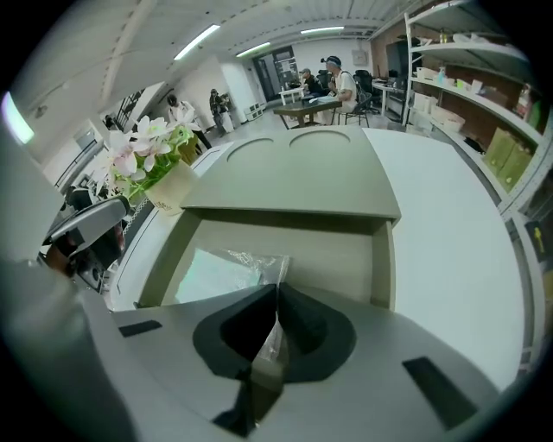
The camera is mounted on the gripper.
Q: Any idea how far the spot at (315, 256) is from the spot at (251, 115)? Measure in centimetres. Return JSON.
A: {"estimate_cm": 552.2}
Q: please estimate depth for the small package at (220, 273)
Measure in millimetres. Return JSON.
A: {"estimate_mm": 130}
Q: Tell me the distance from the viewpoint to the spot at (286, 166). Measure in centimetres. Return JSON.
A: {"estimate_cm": 13.9}
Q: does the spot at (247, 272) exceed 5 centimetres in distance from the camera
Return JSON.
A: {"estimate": true}
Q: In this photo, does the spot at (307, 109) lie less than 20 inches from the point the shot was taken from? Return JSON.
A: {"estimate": false}
